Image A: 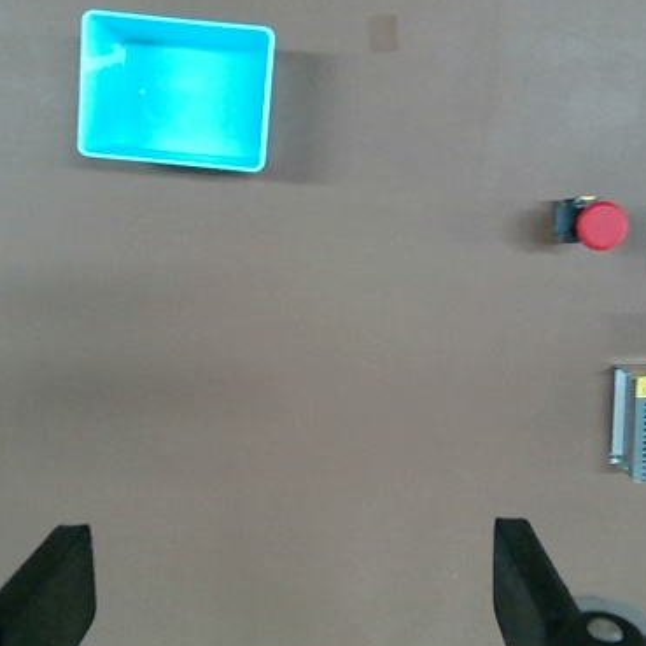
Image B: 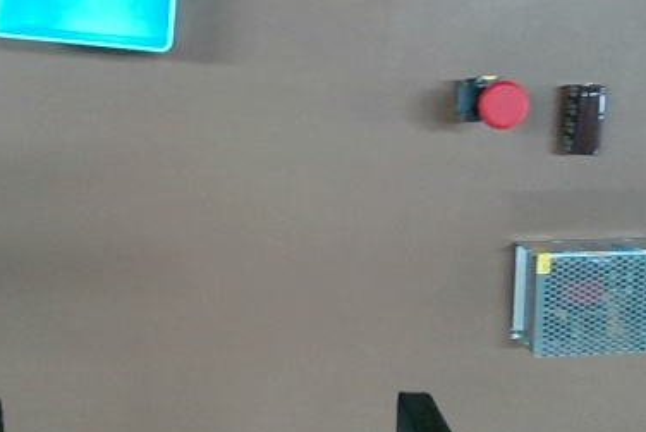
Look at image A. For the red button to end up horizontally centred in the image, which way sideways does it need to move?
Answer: left
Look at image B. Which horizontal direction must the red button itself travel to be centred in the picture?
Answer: left
